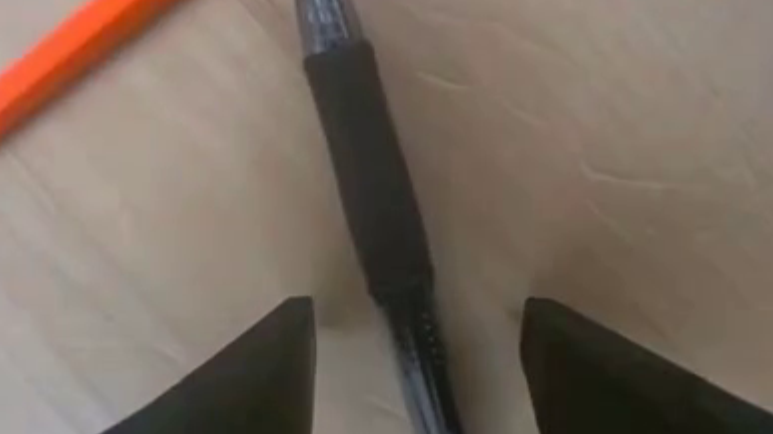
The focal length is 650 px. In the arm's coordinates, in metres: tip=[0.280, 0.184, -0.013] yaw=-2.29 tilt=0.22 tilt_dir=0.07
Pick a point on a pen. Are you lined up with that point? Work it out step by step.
Pen: pixel (371, 193)
Going straight down, the gripper lands at: (440, 330)
Error right in the picture ≈ -0.011 m
Error up in the picture ≈ 0.023 m
Picture right, in the arm's axes = (cos(yaw), sin(yaw)) = (cos(-2.29), sin(-2.29)) = (-0.659, -0.752)
Picture up, in the arm's axes = (-sin(yaw), cos(yaw)) = (0.752, -0.659)
Move = error right × picture right + error up × picture up = -0.011 × (-0.659, -0.752) + 0.023 × (0.752, -0.659) = (0.025, -0.007) m
Target = tip + move = (0.280, 0.184) + (0.025, -0.007) = (0.305, 0.177) m
Length of the move = √(0.025² + (-0.007)²) = 0.026 m
Lined up (within 0.02 m)? 0.026 ≥ 0.02, so no
